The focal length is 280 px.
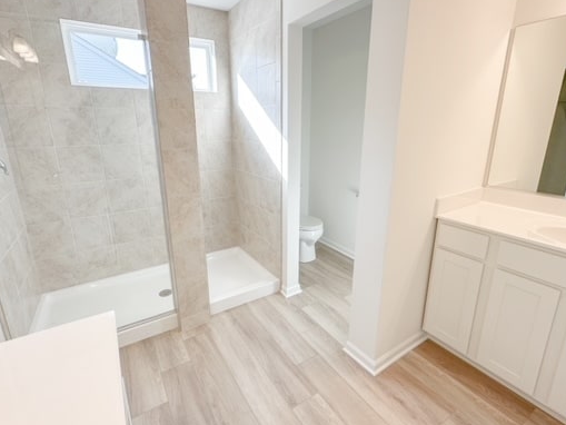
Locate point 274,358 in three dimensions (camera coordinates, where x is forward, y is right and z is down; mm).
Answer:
(1843, -63, 938)

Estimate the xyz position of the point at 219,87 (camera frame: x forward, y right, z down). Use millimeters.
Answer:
(2705, -647, -1277)

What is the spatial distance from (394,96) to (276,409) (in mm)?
1716

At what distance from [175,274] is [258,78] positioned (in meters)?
1.72

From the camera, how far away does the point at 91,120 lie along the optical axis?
7.23 ft

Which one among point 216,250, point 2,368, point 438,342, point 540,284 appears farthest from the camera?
point 216,250

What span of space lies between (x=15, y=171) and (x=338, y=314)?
107 inches

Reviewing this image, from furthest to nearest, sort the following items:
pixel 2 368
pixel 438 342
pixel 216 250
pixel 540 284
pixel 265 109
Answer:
pixel 216 250
pixel 265 109
pixel 438 342
pixel 540 284
pixel 2 368

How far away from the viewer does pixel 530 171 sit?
182 cm

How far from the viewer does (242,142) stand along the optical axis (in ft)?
8.95

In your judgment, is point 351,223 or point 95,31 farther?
point 351,223

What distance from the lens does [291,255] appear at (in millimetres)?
2420

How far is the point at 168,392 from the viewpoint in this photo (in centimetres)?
161

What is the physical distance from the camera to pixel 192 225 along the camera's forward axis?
1.92 m

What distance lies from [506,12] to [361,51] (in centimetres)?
114

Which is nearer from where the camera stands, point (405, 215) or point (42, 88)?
point (405, 215)

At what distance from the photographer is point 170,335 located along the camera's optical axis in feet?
6.67

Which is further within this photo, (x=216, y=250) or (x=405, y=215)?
(x=216, y=250)

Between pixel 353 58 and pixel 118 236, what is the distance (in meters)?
2.83

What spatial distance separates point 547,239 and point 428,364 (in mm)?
995

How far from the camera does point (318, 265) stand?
9.92 ft

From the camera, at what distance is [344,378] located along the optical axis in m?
1.71

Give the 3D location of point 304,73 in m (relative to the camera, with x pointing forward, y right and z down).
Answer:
(3.05, 0.23, -1.58)
